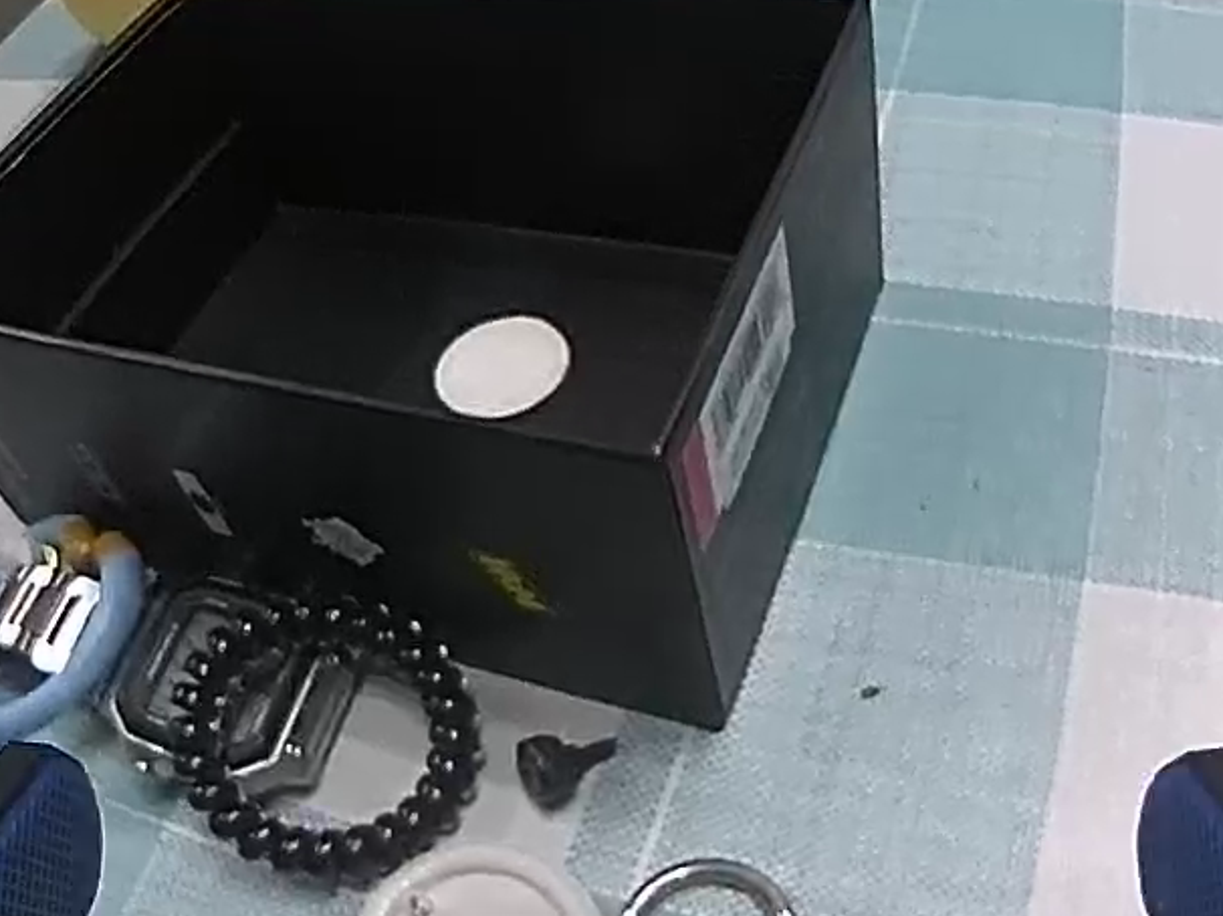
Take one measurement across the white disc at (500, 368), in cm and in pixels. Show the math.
Real size: about 3.1 cm
Edges: (435, 390), (569, 346)
Size in the image = sqrt((569 - 435)^2 + (390 - 346)^2) = 141 px
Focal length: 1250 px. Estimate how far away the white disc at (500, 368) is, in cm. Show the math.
Distance = focal length * real size / size in the image = 1250 * 3.1 / 141 = 27.5 cm
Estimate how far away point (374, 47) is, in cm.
27.6
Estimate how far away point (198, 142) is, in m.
0.30
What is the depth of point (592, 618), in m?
0.19
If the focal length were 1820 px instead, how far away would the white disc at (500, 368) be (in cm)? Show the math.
Distance = focal length * real size / size in the image = 1820 * 3.1 / 141 = 40.0 cm
